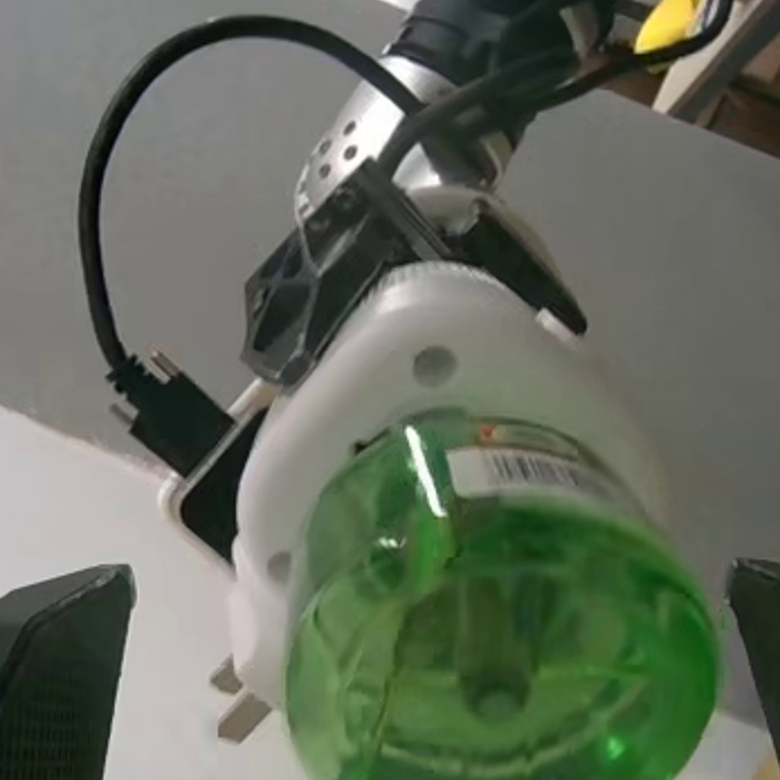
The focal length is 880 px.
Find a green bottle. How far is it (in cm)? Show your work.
Location: (504, 666)
Edge pixels: (294, 624), (718, 649)
Size in the image = √((718 - 294)² + (649 - 624)²) = 425 px
Actual size ≈ 5.0 cm
Depth = focal length × actual size / size in the image = 880 × 5.0 / 425 = 10.4 cm
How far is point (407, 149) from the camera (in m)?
0.234
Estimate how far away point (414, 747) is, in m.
0.106
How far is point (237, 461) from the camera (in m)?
0.210
